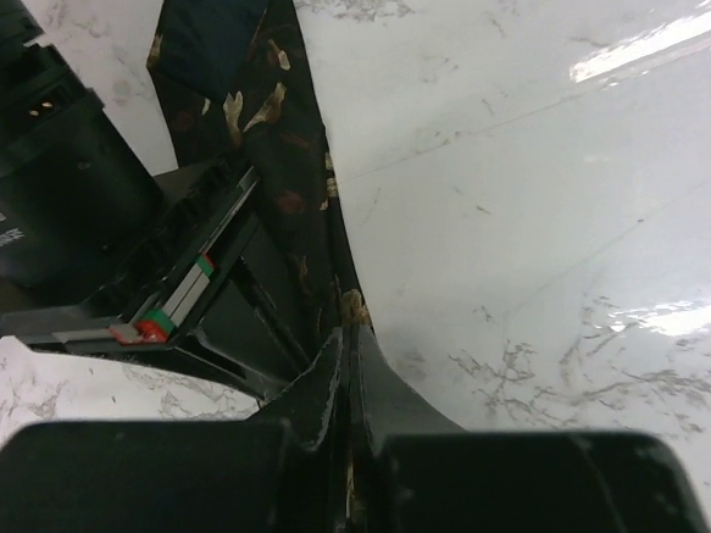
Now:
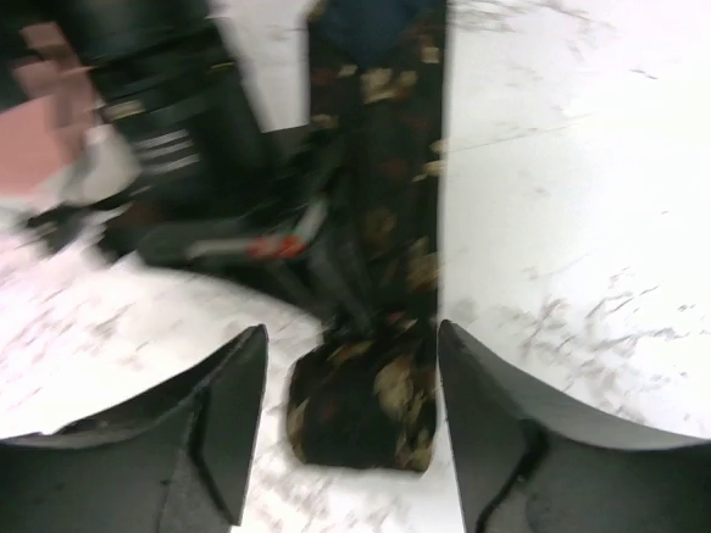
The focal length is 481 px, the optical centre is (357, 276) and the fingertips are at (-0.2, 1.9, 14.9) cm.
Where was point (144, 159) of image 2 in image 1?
out of view
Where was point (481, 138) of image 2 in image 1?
[402, 151]
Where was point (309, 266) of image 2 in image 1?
[202, 345]
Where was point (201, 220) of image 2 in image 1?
[46, 306]
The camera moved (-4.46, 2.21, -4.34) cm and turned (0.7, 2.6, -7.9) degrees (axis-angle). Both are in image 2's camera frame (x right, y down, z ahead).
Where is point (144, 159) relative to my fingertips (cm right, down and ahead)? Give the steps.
Match in image 1: out of view, so can't triangulate
Depth ≈ 17.5 cm
Right of the camera = (x - centre x) * depth / focal length = (144 - 357) * 17.5 / 481 = -7.7 cm
Down from the camera = (y - centre y) * depth / focal length = (159 - 276) * 17.5 / 481 = -4.3 cm
Offset = (right, down, depth) - fingertips = (-7.7, -4.3, 17.5) - (-0.2, 1.9, 14.9) = (-7.5, -6.2, 2.6) cm
Would closing now pinch that exact spot? no
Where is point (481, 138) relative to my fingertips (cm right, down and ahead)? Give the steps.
Match in image 1: (402, 151)
Lens distortion: small
Without the rotation = (402, 151) rotated by (-0.7, -2.6, 7.9) degrees = (396, 164)
Parallax in x = 396 - 481 = -85 px
Pixels from centre = 396 - 357 = 39 px
Depth = (focal length * move right - pixels from centre * move ahead) / parallax = (481 * (-4.46) - 39 * (-4.34)) / (-85) = (-2145.26 - (-169.26)) / (-85) = -1976 / (-85) = 23.2 cm
Right of the camera = (x - centre x) * depth / focal length = (481 - 357) * 23.2 / 481 = 6.0 cm
Down from the camera = (y - centre y) * depth / focal length = (138 - 276) * 23.2 / 481 = -6.7 cm
Offset = (right, down, depth) - fingertips = (6.0, -6.7, 23.2) - (-0.2, 1.9, 14.9) = (6.2, -8.6, 8.3) cm
Would closing now pinch that exact spot? no
